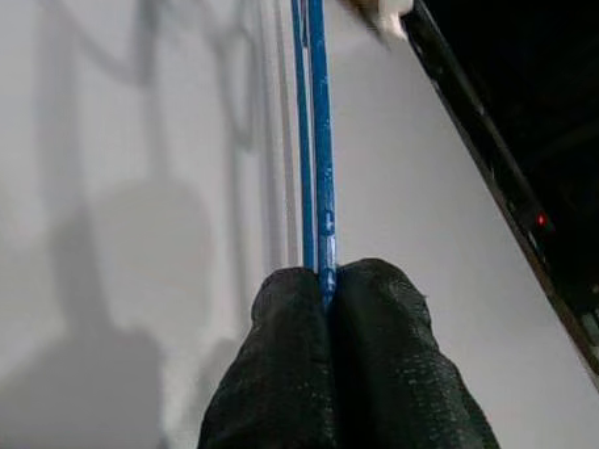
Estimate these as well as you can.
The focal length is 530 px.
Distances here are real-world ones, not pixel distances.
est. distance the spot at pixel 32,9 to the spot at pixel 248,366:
0.145 m.
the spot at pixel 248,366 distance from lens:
0.066 m.
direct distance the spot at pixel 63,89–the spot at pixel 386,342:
0.130 m.
